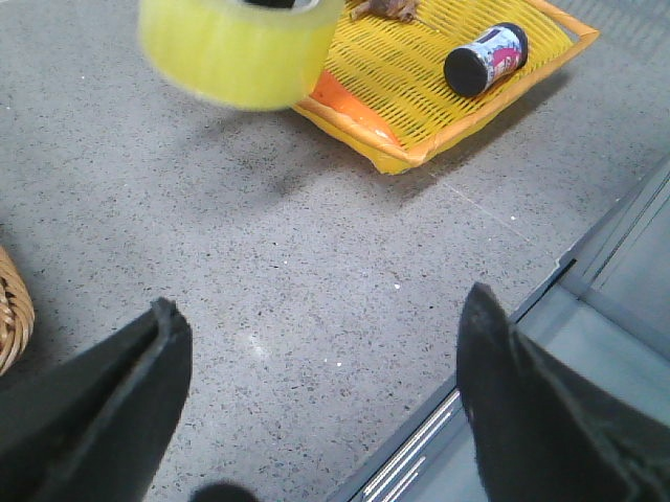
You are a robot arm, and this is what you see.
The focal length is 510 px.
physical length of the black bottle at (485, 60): 8.7 cm
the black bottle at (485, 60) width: 4.2 cm
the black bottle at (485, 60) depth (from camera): 46.1 cm
